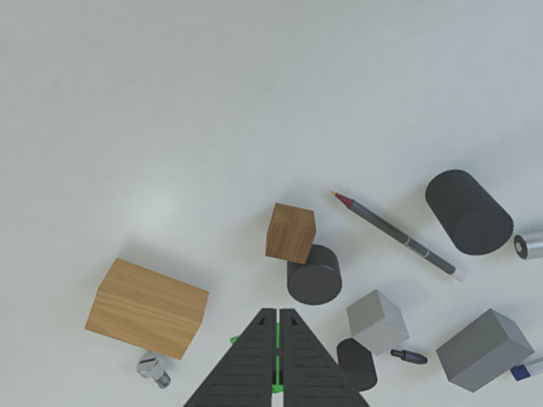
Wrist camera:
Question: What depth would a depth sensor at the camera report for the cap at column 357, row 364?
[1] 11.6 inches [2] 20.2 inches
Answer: 1

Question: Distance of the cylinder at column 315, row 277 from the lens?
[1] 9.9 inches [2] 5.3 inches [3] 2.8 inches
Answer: 1

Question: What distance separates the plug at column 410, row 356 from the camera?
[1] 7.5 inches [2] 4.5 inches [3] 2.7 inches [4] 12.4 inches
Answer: 4

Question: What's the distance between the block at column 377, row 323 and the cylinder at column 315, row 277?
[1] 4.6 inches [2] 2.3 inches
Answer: 2

